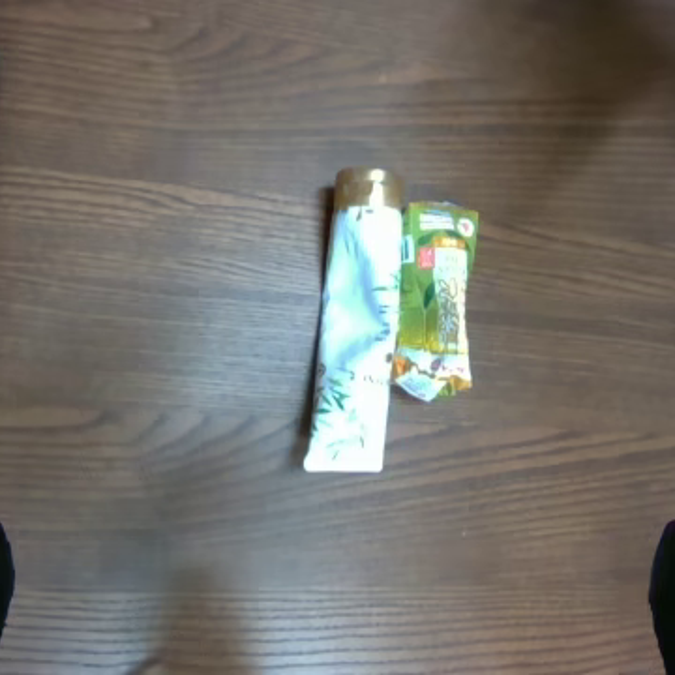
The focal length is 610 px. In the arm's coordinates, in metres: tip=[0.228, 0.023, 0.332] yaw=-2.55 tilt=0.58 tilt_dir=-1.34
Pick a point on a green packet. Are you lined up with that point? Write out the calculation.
Green packet: pixel (434, 375)
Spot straight below the gripper: (208, 427)
Error right in the image ~ 0.148 m
Error up in the image ~ 0.038 m
Image right, in the arm's axes = (cos(yaw), sin(yaw)) = (cos(-2.55), sin(-2.55)) = (-0.830, -0.558)
Image up, in the arm's axes = (-sin(yaw), cos(yaw)) = (0.558, -0.830)
Move = error right * image right + error up * image up = 0.148 * (-0.830, -0.558) + 0.038 * (0.558, -0.830) = (-0.102, -0.114) m
New position = tip + move = (0.228, 0.023) + (-0.102, -0.114) = (0.126, -0.091) m
Length of the move = sqrt((-0.102)**2 + (-0.114)**2) = 0.153 m
Lined up (within 0.02 m)? 0.153 >= 0.02, so no
